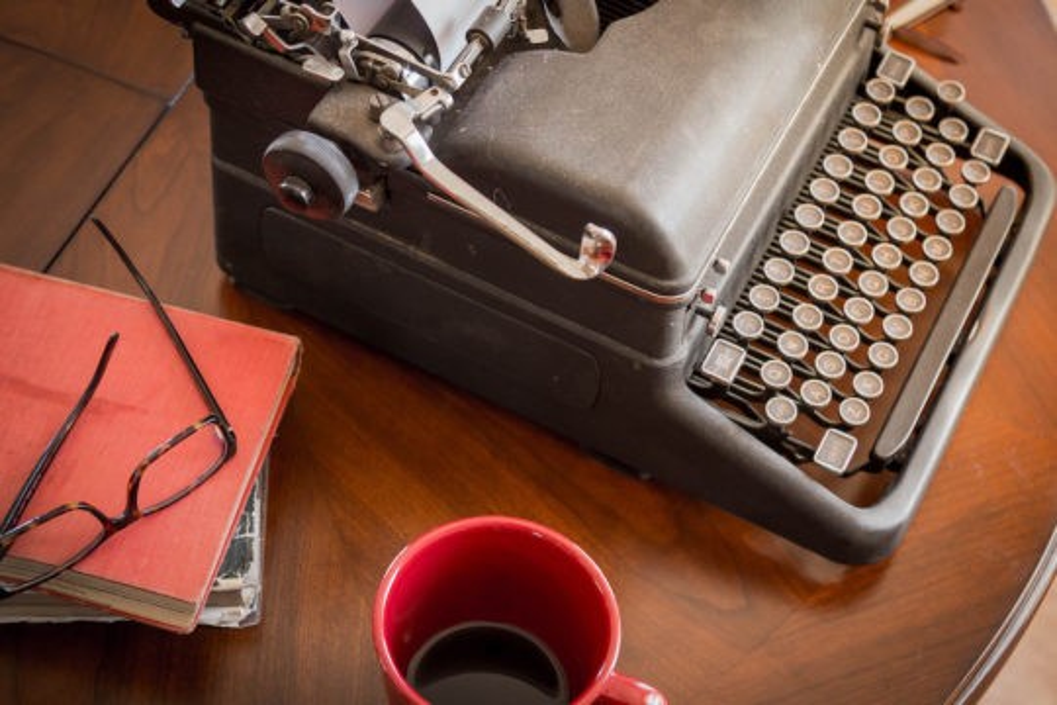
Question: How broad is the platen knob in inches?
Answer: 1.8

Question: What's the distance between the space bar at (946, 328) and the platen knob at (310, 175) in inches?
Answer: 13.8

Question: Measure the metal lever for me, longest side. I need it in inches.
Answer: 4.7

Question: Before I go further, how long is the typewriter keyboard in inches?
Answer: 8.5

